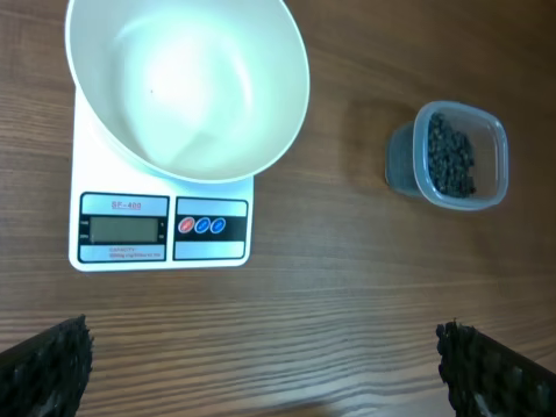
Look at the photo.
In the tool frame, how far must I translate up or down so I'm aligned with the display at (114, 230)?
Down by 7.4 cm
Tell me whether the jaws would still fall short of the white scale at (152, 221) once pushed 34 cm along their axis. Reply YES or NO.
NO
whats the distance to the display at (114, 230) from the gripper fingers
~23.9 cm
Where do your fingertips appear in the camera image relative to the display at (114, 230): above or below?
Below
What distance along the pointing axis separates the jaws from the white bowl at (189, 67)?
~26.0 cm
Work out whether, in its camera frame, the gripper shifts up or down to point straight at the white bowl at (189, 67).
Up
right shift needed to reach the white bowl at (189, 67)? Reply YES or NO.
NO
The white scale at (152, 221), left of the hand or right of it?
Left
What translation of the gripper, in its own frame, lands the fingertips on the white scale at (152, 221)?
Left by 10.0 cm, then down by 7.3 cm, then forward by 20.5 cm
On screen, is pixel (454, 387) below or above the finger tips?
Below
